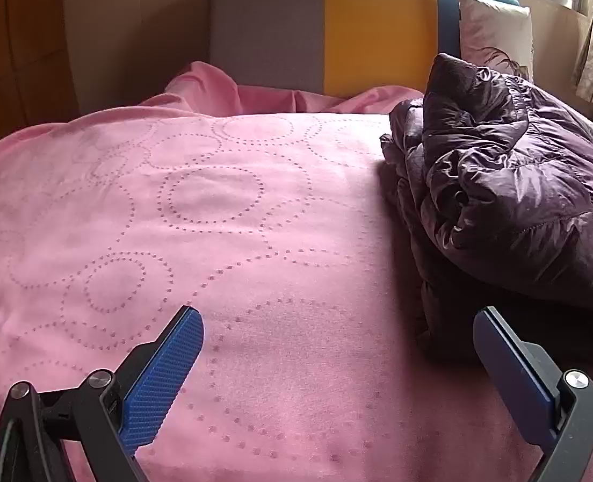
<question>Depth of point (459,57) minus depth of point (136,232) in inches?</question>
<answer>Point (459,57) is farther by 23.0 inches.</answer>
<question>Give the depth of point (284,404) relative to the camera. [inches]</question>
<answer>It's 6.7 inches away.</answer>
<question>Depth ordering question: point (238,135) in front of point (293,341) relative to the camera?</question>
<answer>no</answer>
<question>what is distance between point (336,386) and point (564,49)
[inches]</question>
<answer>I'd say 72.8 inches.</answer>
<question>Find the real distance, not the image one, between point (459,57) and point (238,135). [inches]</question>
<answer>It's about 34.8 inches.</answer>
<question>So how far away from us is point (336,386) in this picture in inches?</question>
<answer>Point (336,386) sits about 7.0 inches away.</answer>
